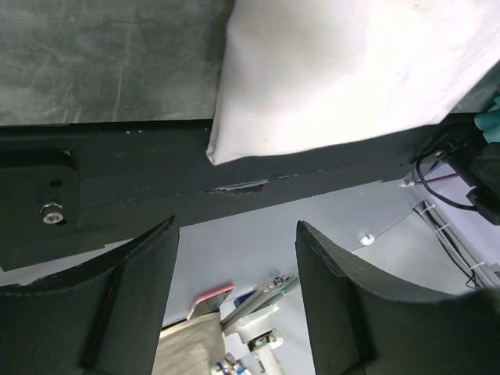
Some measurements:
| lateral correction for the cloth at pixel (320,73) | right |
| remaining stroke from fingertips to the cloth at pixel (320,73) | 8.4 cm |
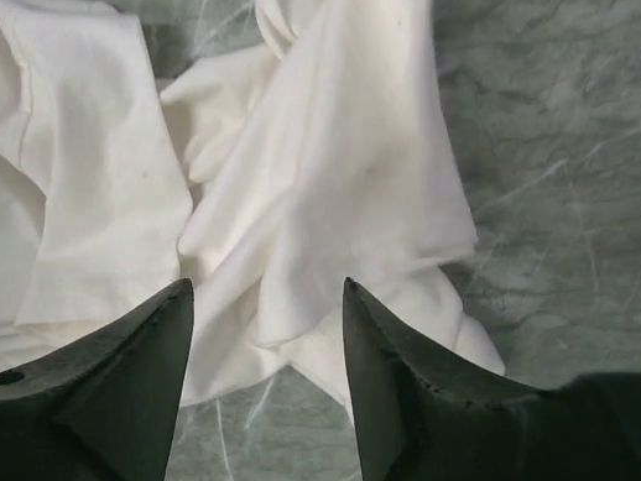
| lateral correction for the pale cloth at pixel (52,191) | left |
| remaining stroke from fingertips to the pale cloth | 10.2 cm |
